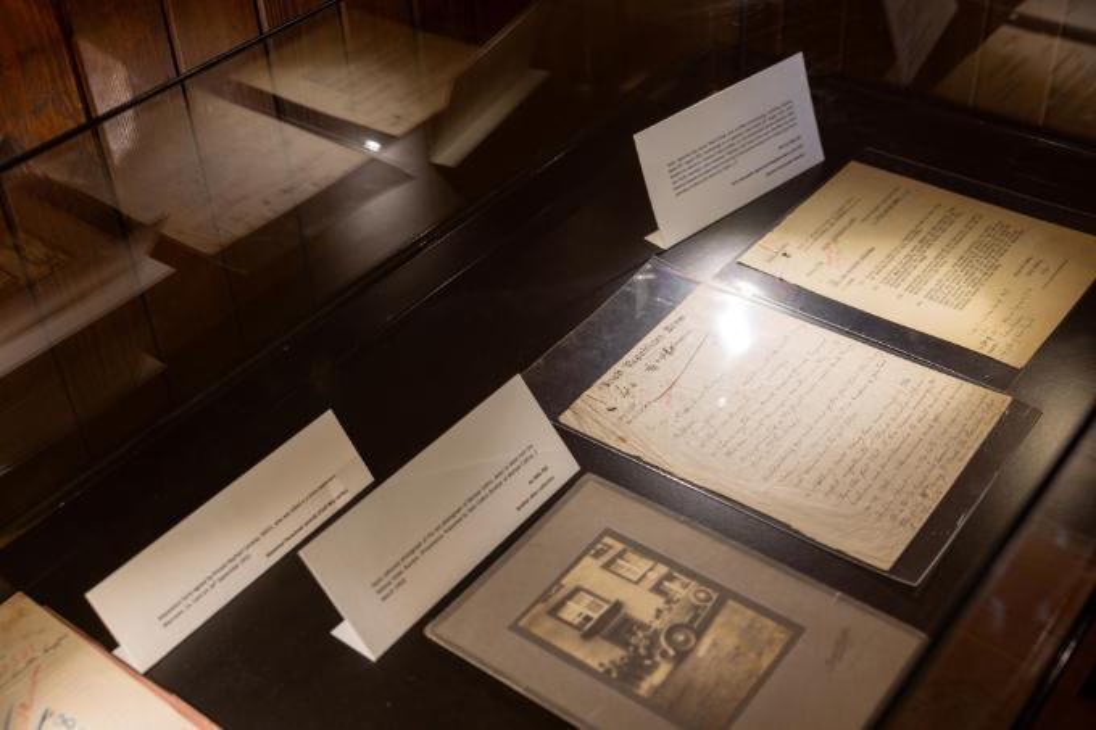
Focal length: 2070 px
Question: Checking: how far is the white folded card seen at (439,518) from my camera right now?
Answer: 1.28 m.

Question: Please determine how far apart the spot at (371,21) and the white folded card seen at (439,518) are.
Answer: 0.35 m.

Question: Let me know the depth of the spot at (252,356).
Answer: 1.41 m.

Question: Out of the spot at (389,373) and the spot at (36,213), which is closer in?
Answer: The spot at (36,213).

